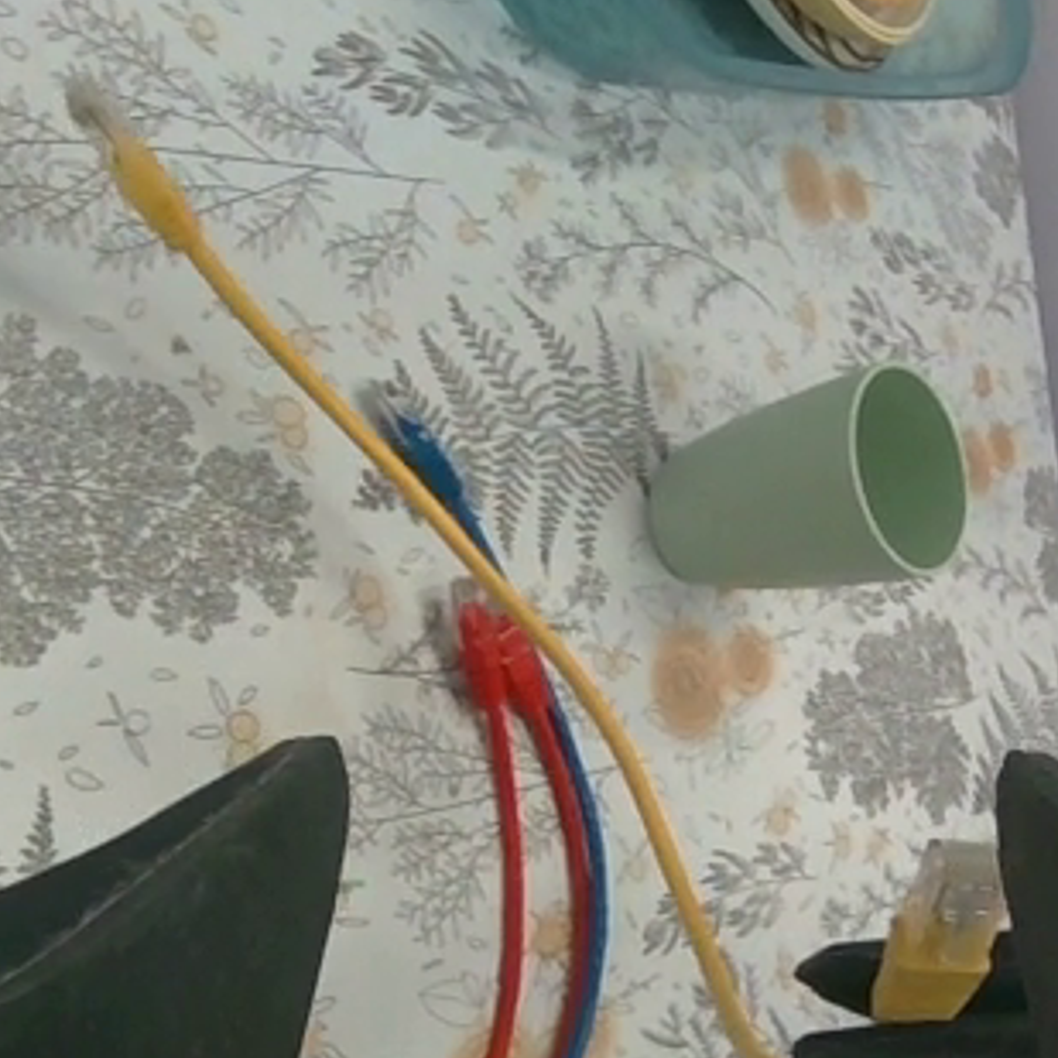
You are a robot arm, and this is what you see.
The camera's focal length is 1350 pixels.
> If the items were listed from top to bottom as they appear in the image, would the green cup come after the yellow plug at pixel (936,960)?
no
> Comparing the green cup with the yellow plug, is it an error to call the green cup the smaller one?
yes
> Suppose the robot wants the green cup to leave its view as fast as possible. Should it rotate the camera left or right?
left
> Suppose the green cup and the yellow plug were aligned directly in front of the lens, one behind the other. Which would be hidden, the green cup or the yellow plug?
the green cup
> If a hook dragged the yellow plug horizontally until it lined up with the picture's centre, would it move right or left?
left
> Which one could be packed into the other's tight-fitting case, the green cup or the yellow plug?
the yellow plug
